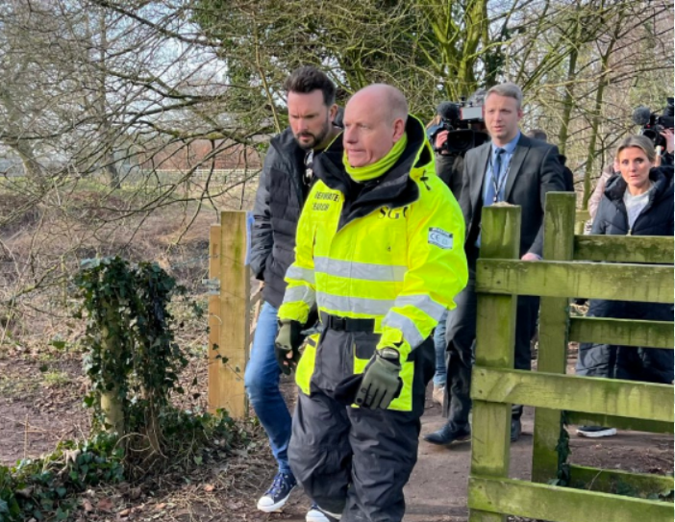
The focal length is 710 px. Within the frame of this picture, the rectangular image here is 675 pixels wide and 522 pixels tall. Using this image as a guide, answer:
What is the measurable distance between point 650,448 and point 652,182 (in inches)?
68.2

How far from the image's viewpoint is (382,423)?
2.56 m

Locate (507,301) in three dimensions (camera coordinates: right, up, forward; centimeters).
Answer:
(64, -15, 269)

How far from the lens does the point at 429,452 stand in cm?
423

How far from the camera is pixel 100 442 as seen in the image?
12.7 feet

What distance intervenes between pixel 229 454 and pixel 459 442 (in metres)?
1.41

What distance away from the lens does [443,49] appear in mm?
8945

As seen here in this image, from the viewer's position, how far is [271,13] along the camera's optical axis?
8.30 m

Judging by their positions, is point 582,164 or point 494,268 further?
point 582,164

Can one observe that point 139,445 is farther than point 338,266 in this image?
Yes

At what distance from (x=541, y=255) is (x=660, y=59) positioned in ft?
20.4

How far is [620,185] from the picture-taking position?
190 inches

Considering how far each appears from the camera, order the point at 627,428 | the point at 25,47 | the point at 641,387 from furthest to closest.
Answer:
the point at 25,47, the point at 627,428, the point at 641,387

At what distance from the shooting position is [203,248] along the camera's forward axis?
11.3 m

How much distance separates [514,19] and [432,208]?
24.4 feet

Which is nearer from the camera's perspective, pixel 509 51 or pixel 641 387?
pixel 641 387

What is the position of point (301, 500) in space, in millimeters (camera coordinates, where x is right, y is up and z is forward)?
(-189, -1255, 3715)

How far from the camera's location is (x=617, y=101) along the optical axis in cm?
936

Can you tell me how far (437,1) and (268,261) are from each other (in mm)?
6278

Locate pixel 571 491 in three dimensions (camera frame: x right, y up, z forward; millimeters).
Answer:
(862, -850, 2609)

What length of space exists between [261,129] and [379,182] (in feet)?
22.9

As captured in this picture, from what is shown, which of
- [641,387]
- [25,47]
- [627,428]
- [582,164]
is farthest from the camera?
[582,164]

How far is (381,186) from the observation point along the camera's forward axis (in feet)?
8.36
